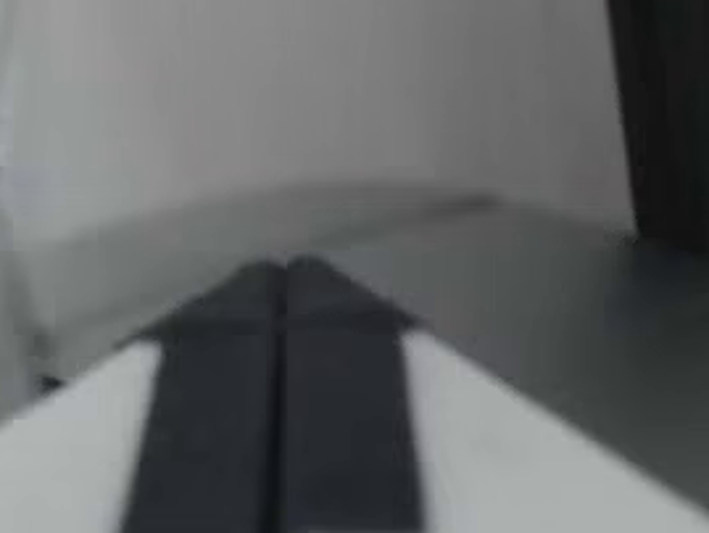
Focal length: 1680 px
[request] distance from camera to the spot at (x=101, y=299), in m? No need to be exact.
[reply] Maybe 0.31 m.
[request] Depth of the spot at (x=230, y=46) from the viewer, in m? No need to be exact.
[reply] The camera is 0.47 m from the spot at (x=230, y=46).
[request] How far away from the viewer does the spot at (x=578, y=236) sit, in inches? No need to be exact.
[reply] Approximately 12 in.
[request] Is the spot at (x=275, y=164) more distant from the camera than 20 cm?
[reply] yes
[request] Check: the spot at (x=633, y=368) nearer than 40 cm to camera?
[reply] yes
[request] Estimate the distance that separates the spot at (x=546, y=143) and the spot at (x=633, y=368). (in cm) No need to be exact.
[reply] Just about 13 cm.
